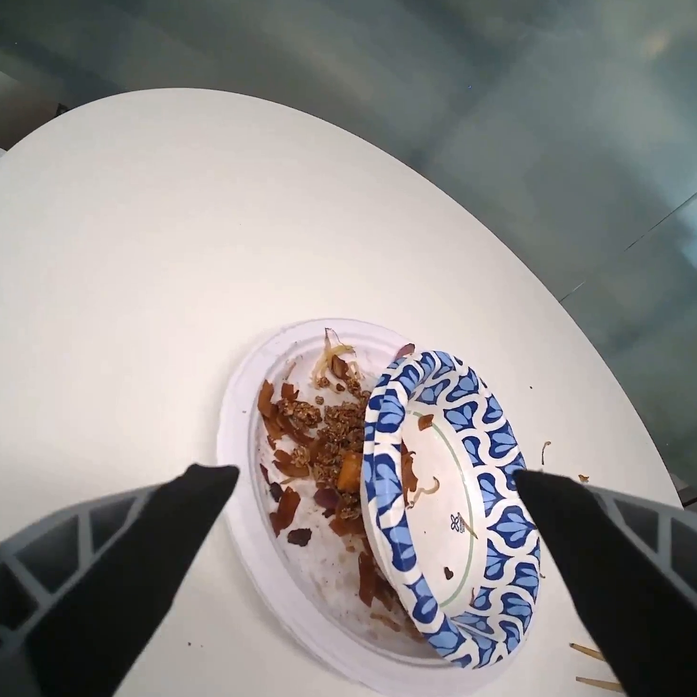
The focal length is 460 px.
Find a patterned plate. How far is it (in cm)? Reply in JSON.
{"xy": [454, 543], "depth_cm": 30.9}
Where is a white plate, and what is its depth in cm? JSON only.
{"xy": [294, 579], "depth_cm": 21.9}
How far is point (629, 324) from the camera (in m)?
1.126
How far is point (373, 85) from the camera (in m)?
0.784
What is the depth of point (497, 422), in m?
0.336
